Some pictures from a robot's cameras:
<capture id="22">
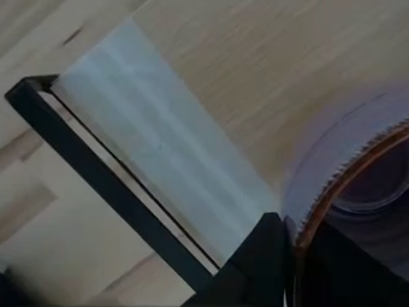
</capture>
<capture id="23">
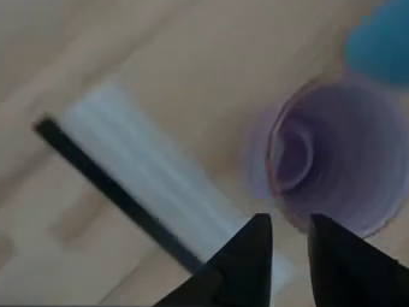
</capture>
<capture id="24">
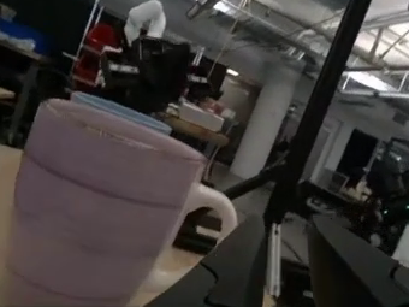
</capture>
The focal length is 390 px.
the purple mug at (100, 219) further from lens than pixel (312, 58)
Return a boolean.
false
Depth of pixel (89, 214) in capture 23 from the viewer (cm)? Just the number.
40.8
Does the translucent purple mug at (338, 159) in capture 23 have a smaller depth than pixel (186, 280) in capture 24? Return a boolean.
false
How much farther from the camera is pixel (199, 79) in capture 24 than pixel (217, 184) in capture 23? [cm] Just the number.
43.1
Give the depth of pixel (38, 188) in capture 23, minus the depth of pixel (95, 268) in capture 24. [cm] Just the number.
20.1
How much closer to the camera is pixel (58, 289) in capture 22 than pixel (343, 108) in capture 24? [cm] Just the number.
411.2
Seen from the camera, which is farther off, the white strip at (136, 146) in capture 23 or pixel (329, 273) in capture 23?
white strip at (136, 146) in capture 23
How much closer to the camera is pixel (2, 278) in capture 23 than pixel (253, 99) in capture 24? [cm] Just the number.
430.8
